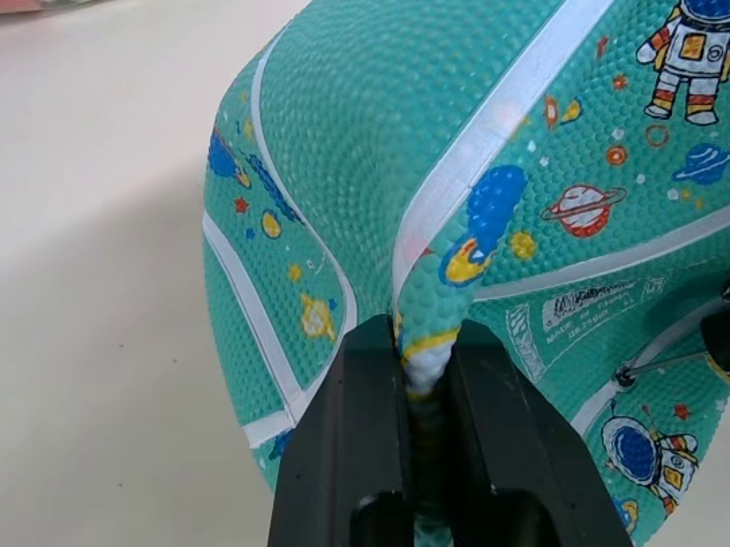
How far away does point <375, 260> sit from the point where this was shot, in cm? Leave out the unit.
9.6
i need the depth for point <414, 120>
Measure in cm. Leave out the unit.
8.1
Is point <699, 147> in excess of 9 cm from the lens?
yes
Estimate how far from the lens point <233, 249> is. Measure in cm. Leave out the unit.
14.5
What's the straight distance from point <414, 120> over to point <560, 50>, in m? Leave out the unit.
0.025
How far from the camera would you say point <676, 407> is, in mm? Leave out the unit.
147
